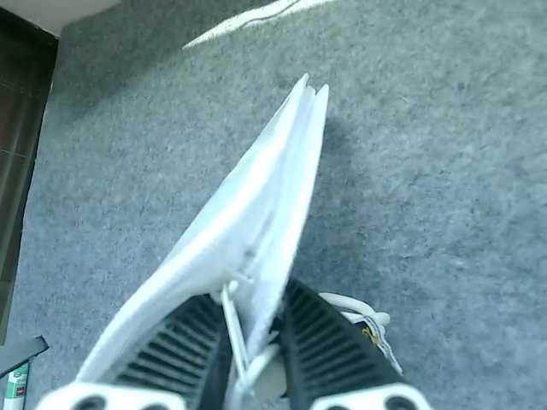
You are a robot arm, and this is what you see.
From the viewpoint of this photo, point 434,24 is 0.252 m away.
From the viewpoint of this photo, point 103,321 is 0.393 m away.
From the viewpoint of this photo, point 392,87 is 0.260 m away.
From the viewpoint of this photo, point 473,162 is 0.221 m away.
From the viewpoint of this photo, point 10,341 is 0.497 m away.
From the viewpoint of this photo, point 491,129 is 0.219 m away.
